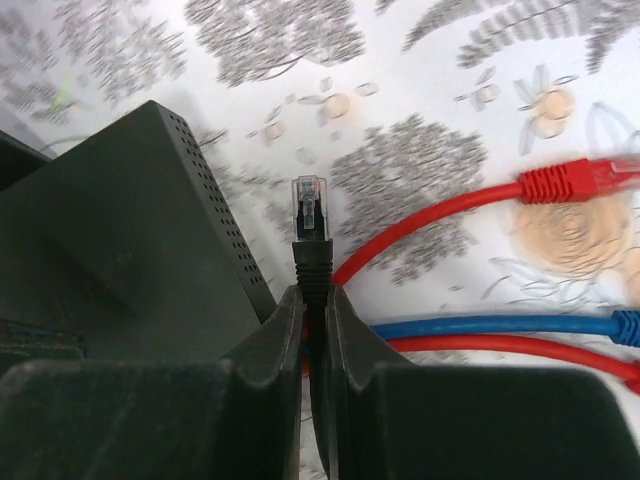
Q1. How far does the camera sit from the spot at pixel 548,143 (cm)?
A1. 14.3

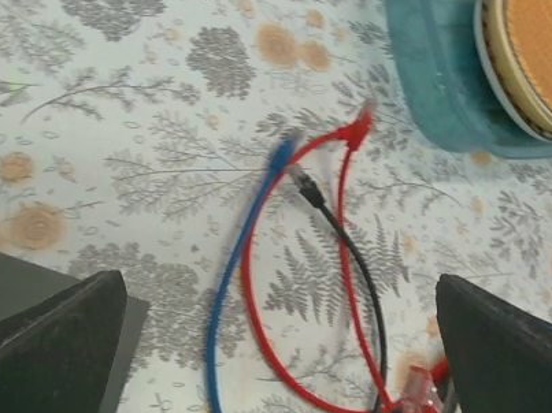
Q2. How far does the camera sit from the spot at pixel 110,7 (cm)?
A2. 39.2

